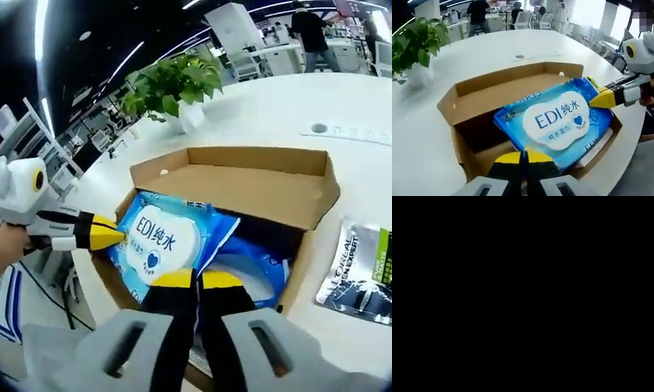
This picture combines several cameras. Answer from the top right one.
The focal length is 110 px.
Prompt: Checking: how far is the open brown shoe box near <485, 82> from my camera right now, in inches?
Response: 11.3 in.

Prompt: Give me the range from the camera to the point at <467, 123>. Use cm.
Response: 15.0 cm.

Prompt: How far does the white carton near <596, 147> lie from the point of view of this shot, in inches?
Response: 5.7 in.

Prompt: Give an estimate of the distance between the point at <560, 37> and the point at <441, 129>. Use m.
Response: 1.011 m.

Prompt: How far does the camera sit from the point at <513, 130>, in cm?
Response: 12.7 cm.

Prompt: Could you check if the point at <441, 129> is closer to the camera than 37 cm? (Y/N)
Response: Y.

